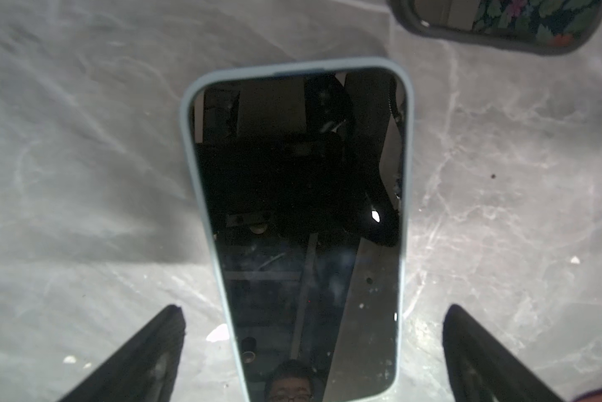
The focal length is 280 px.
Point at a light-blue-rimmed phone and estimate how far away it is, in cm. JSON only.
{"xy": [299, 133], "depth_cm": 10.2}
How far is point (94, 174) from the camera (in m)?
0.097
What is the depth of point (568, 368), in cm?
17.4
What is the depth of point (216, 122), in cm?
9.7
